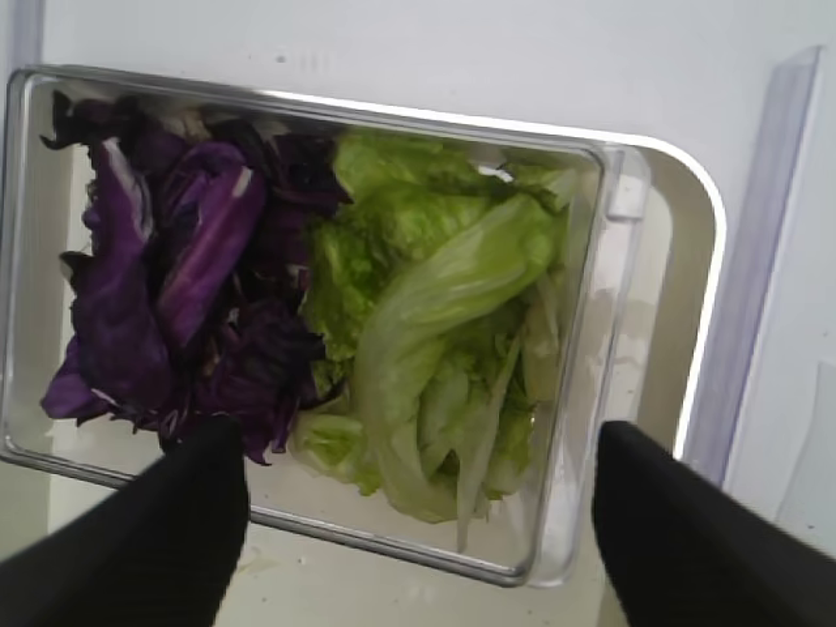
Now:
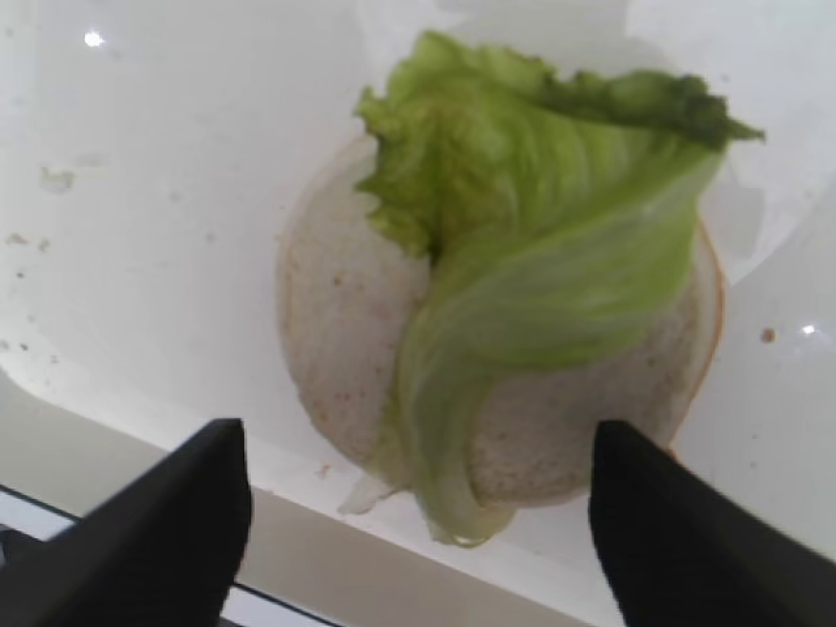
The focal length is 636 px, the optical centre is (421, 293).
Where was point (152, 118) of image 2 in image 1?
out of view
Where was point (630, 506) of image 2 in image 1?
on the gripper
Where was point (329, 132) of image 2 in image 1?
out of view
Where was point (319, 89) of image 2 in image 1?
out of view
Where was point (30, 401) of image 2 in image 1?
out of view
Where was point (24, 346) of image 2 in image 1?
out of view
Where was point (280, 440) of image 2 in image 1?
out of view
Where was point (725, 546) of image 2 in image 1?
on the gripper
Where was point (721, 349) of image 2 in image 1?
out of view
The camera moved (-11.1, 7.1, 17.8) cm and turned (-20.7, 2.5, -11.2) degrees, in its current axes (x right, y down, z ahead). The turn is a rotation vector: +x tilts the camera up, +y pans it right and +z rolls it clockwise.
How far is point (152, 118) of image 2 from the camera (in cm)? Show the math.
Same point in image 1: out of view, so can't triangulate
Estimated depth ≈ 14.0 cm
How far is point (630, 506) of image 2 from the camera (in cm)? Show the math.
Same point in image 1: it moves with the camera, so can't triangulate
Estimated depth ≈ 10.0 cm
